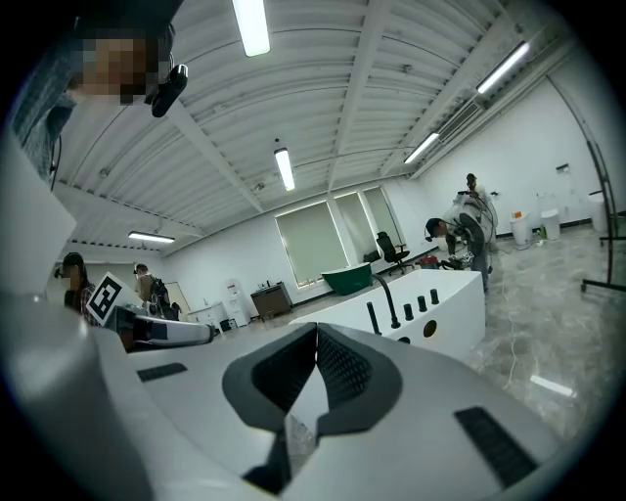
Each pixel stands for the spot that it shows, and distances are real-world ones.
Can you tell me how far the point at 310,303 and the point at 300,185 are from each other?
10.029 feet

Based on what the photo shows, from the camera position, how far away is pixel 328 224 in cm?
415.0

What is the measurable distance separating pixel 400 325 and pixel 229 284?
406.1 centimetres

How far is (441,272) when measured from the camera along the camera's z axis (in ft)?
3.618

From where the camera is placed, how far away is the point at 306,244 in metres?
4.065

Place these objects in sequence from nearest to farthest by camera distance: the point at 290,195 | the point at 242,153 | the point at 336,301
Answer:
the point at 242,153, the point at 336,301, the point at 290,195

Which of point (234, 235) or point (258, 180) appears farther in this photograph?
point (234, 235)

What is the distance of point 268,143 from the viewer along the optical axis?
6.091ft

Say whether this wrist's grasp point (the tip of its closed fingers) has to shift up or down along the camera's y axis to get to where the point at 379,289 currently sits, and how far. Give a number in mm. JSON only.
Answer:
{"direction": "down", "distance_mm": 347}

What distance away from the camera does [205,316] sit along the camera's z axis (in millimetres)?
3143

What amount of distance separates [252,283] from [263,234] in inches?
54.61

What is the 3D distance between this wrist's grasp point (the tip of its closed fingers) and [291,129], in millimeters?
2457

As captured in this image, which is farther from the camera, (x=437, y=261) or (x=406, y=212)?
(x=406, y=212)

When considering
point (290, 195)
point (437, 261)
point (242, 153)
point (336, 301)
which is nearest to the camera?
point (242, 153)

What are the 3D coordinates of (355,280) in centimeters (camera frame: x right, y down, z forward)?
(91.3, 72.1, 334.8)

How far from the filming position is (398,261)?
140.80 inches

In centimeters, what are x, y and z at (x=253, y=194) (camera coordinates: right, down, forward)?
(-143.5, -126.7, 308.6)

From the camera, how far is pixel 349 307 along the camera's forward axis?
1.356m

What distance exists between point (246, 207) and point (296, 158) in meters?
1.963

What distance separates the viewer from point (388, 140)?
257.4 cm

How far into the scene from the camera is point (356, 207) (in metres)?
4.243

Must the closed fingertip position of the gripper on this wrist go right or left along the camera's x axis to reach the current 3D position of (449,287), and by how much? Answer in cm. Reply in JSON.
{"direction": "right", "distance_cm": 114.3}

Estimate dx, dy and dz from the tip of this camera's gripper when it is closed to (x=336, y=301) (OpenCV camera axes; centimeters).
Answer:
(46.9, 113.8, 311.6)

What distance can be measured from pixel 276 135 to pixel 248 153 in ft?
1.639

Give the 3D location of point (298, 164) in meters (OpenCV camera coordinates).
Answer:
(-0.356, -1.692, 2.679)

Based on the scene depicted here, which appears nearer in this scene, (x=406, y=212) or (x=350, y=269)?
(x=350, y=269)

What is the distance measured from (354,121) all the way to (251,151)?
1698 millimetres
